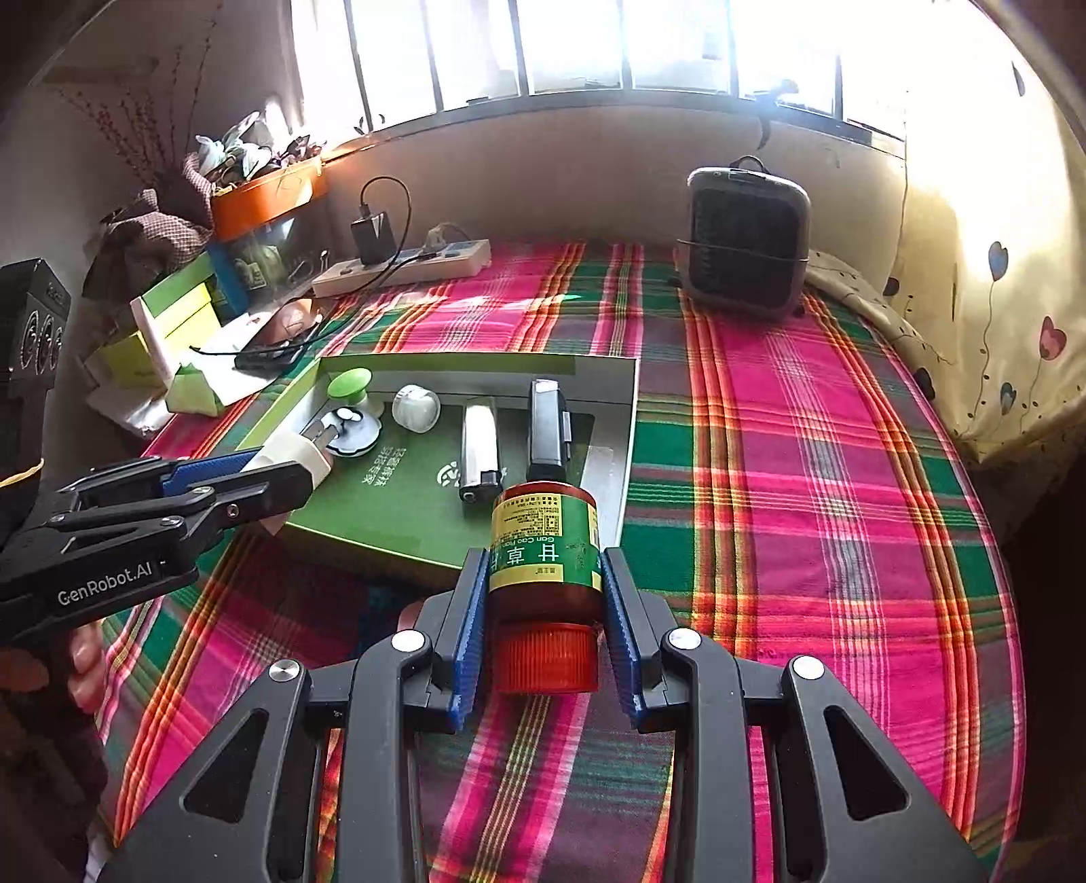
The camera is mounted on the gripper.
In the frame, the cloth at <801, 507> relative to the bottle at <544, 602> is on the right.
In terms of distance from the viewer, the bottle at <544, 602> is, compared with the cloth at <801, 507>, closer.
